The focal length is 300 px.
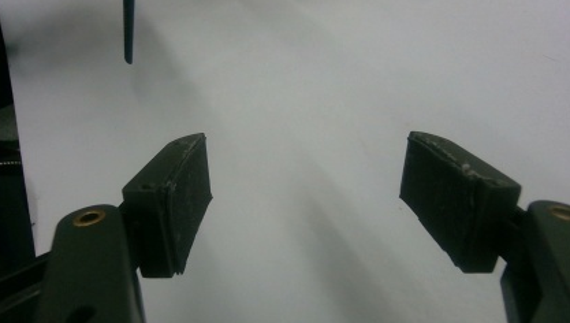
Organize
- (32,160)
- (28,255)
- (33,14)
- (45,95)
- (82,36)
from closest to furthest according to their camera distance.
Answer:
(28,255), (32,160), (45,95), (82,36), (33,14)

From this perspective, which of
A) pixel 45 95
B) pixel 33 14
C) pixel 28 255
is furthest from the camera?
pixel 33 14

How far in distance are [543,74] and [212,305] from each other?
0.255 m

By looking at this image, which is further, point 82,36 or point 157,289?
point 82,36

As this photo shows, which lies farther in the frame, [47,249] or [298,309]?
[47,249]

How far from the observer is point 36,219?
0.617ft

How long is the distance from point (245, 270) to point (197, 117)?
0.392ft

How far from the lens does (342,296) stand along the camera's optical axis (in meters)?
0.142

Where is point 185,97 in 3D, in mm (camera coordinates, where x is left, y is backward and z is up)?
(78, -233, 50)

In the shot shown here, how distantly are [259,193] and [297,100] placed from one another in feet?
0.257

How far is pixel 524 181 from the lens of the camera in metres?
0.162

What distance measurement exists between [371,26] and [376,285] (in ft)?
0.687

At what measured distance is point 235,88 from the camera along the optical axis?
232mm

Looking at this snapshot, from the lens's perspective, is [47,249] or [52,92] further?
[52,92]

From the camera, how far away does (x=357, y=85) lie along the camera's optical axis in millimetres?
217

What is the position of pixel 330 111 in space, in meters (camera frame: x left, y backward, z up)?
(-0.031, -0.207, 0.035)

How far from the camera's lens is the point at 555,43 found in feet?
0.711

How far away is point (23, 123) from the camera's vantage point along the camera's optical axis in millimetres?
241

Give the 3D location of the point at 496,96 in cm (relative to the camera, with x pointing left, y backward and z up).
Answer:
(-14.1, -19.6, 4.3)

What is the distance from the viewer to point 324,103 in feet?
0.695

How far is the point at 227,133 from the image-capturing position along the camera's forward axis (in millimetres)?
208

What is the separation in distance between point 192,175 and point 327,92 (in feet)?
0.503

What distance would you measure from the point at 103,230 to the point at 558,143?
228 millimetres
